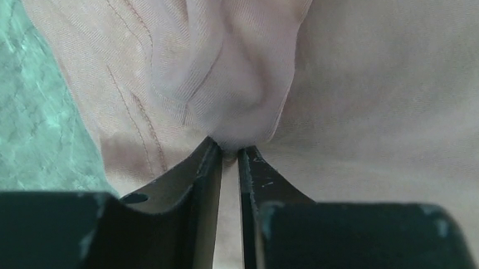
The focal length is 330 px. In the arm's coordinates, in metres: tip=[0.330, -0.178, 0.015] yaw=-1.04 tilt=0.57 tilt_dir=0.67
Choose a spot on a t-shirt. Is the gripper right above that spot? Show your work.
T-shirt: at (377, 66)
Going straight down, the gripper lands at: (230, 139)
Gap right in the image: about 0.062 m
Gap up in the image: about 0.036 m
Image right, in the arm's axes = (cos(yaw), sin(yaw)) = (cos(-1.04), sin(-1.04)) = (0.506, -0.862)
Image up, in the arm's axes = (-sin(yaw), cos(yaw)) = (0.862, 0.506)
Move = gap right * image right + gap up * image up = 0.062 * (0.506, -0.862) + 0.036 * (0.862, 0.506) = (0.062, -0.035) m
New position = tip + move = (0.330, -0.178) + (0.062, -0.035) = (0.392, -0.213) m
Distance to move = sqrt(0.062^2 + (-0.035)^2) = 0.071 m
Lined up (within 0.02 m)? 0.071 >= 0.02, so no
